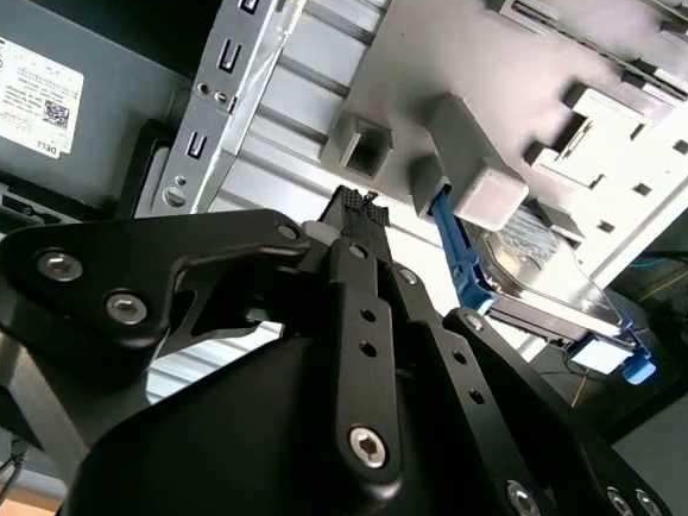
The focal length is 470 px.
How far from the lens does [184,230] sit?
0.09 m

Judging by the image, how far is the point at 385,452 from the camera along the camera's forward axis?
0.214 ft

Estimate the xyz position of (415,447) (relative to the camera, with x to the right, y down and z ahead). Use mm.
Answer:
(12, 31, 78)

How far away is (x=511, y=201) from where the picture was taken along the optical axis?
22.9 centimetres

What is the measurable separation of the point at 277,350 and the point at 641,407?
1.96m

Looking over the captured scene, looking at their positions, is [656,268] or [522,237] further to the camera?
[656,268]

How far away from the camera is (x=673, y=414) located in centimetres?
156.2

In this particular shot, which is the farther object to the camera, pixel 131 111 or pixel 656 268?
pixel 656 268

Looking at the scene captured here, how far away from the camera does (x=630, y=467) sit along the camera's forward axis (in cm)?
9.3

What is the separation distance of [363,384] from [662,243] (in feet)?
4.92

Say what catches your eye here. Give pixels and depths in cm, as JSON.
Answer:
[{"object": "disk", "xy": [549, 278], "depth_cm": 27.8}]

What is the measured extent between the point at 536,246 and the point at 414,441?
259mm

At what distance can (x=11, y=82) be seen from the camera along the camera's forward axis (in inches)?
7.32

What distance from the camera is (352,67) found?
13.04 inches

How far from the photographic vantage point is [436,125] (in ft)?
1.09

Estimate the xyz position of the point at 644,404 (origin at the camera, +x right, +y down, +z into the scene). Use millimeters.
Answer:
(1041, 508, 1655)

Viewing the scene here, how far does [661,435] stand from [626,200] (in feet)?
5.20

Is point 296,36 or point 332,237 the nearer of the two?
point 332,237
